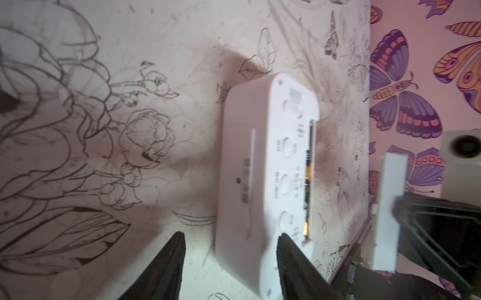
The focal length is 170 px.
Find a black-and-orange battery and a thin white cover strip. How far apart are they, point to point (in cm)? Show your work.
Black-and-orange battery: at (308, 166), depth ≈ 13.8 cm
Thin white cover strip: at (387, 213), depth ≈ 14.7 cm
Offset across the image ≈ 8.3 cm
Depth offset = 14.7 − 13.8 = 0.9 cm
Total distance = √(offset across the image² + depth offset²) = √(8.3² + 0.9²) = 8.3 cm
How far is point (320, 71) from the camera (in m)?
0.271
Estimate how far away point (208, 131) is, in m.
0.126
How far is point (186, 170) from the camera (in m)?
0.115
